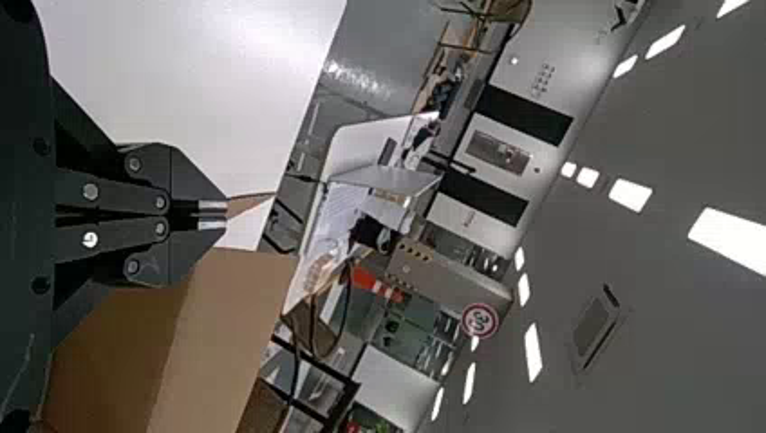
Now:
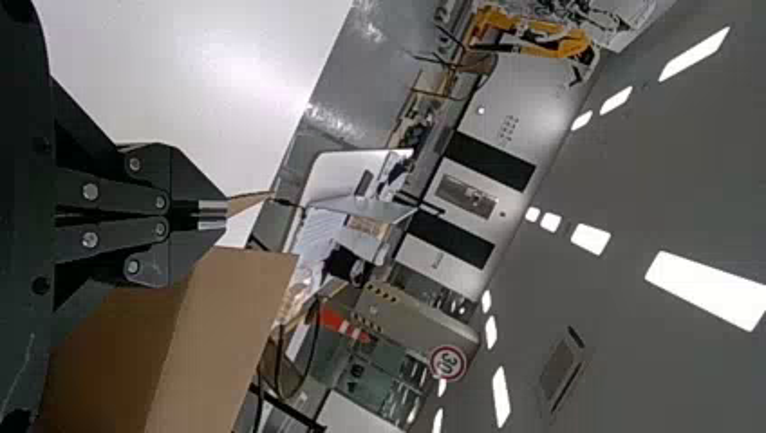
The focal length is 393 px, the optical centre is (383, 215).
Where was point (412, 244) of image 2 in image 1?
[443, 203]
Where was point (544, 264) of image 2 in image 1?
[580, 221]
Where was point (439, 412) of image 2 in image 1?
[472, 366]
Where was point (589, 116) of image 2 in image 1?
[634, 61]
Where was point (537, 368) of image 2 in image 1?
[570, 326]
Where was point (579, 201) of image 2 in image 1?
[619, 156]
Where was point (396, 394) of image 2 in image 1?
[430, 348]
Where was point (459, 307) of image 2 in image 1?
[492, 265]
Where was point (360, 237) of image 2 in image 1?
[385, 206]
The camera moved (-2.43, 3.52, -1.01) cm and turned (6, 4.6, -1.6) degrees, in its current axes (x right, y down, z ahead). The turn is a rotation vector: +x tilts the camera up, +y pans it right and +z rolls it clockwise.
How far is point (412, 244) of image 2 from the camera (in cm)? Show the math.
Match in image 1: (443, 203)
Lens distortion: small
Corrected for the turn = (443, 203) rotated by (-6, -4.6, 1.6) degrees = (411, 245)
Parallax in x = 411 - 412 = -1 px, too small to triangulate
Estimated depth ≈ 1079.9 cm
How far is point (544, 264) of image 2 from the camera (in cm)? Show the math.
Match in image 1: (580, 221)
Lens distortion: small
Corrected for the turn = (580, 221) rotated by (-6, -4.6, 1.6) degrees = (542, 266)
Parallax in x = 542 - 544 = -2 px, too small to triangulate
Estimated depth ≈ 629.8 cm
